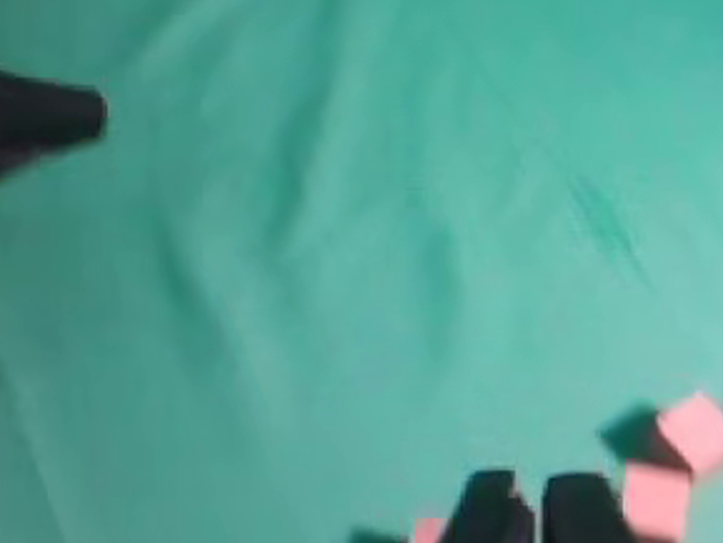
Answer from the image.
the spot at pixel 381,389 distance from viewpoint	62.3 cm
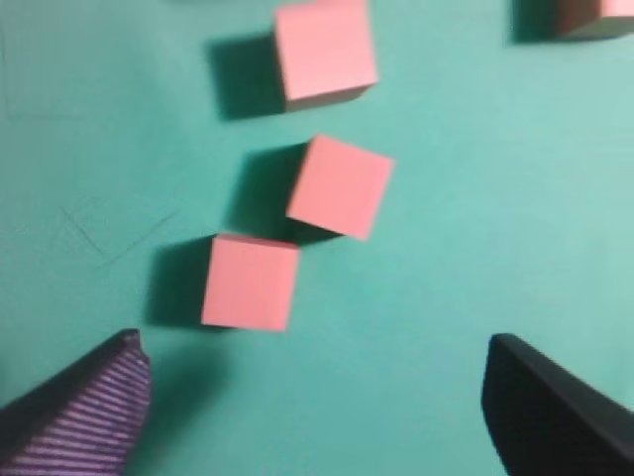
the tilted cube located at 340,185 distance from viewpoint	17.0 cm
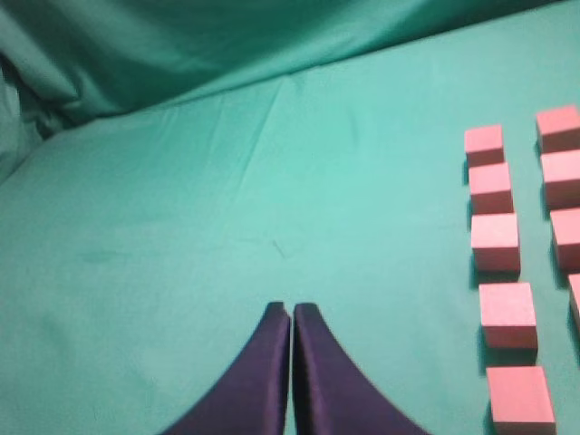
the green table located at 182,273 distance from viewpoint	46.9 cm
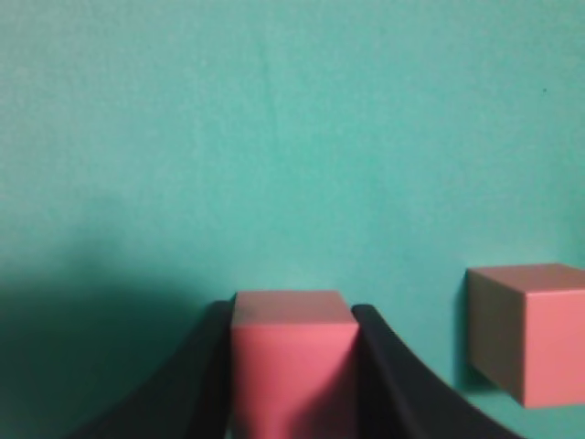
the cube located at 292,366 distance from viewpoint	10.1 cm
